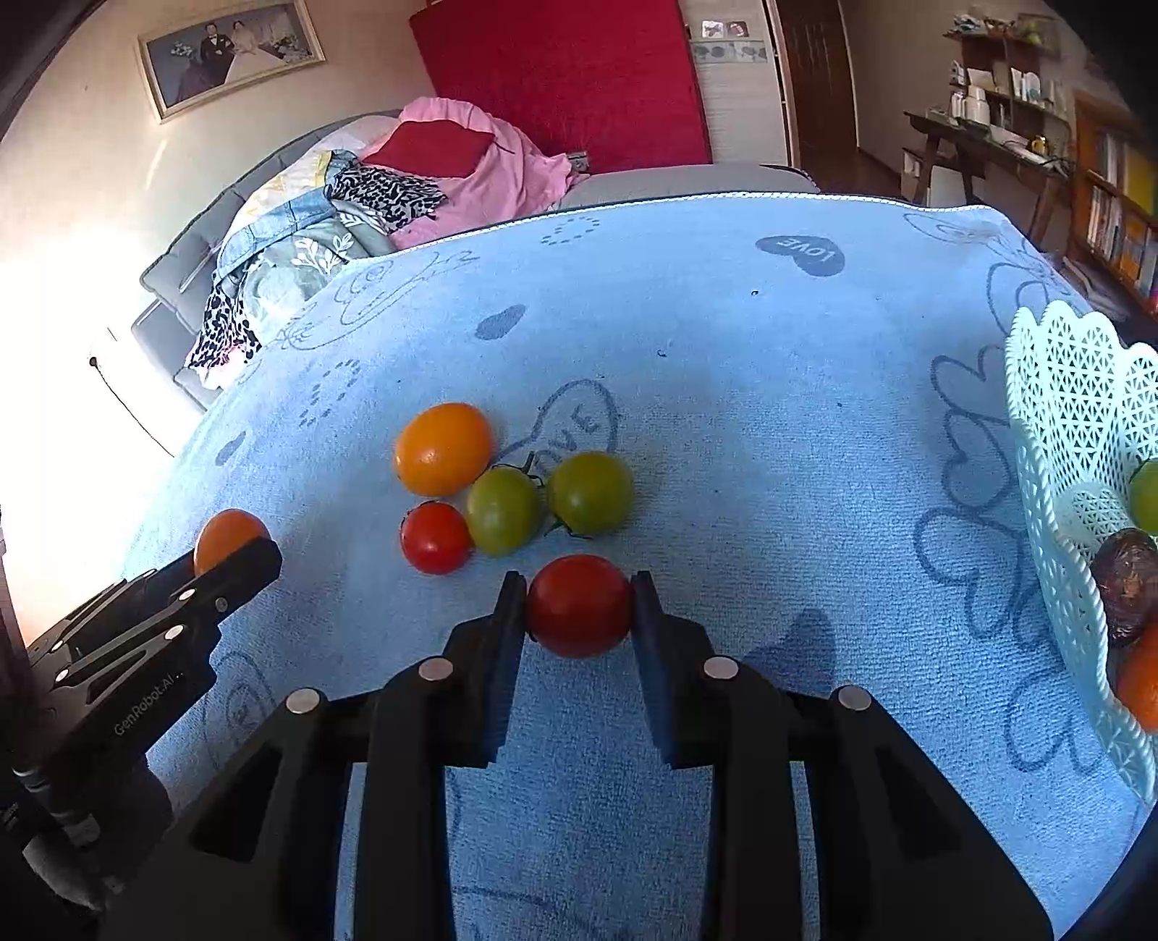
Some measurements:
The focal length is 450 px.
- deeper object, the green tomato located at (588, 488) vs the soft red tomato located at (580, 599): The green tomato
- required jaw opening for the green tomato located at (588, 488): 3 cm
